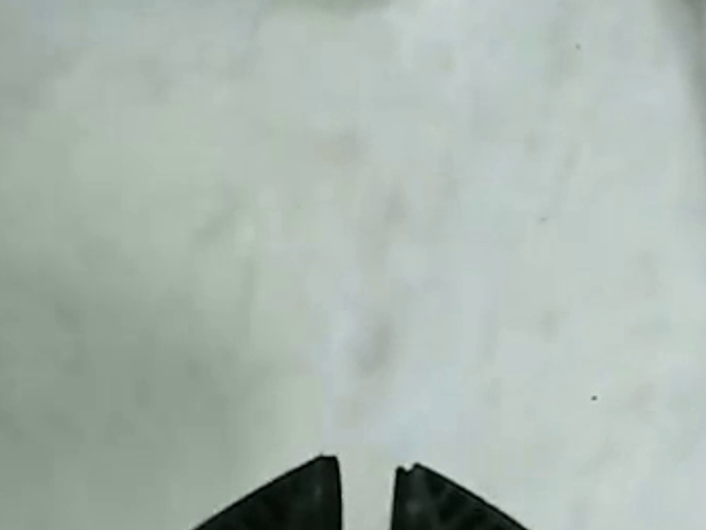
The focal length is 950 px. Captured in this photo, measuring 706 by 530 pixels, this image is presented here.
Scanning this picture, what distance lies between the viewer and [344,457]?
7.82 inches

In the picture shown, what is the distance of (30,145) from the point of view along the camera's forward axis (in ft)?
0.695

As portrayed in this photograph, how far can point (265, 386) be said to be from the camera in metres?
0.202

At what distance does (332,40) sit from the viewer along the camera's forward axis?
0.737 feet

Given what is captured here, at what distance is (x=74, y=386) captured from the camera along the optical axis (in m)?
0.199

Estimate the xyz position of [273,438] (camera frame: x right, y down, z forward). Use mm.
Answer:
(-17, 37, 199)

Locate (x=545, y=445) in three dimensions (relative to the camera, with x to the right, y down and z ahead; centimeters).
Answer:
(4.2, 3.9, 20.2)

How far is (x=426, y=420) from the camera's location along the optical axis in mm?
202

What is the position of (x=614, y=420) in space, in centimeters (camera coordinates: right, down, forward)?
(5.7, 3.4, 20.5)

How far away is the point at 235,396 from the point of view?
0.201 meters

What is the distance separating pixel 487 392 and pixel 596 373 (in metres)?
0.025

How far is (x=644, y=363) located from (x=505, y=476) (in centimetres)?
4.1

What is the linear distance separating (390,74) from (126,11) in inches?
2.42

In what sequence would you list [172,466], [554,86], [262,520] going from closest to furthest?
[262,520] → [172,466] → [554,86]

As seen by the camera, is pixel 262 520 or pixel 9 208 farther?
pixel 9 208

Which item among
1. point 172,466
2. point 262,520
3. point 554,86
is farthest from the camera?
point 554,86

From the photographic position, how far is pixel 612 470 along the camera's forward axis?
0.662 feet

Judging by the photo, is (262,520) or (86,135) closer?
(262,520)

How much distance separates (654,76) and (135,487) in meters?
0.151

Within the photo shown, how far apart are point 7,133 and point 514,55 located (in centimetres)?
11.6

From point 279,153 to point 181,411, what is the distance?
0.062 meters

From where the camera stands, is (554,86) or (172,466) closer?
(172,466)

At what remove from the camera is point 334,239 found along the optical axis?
8.35 inches
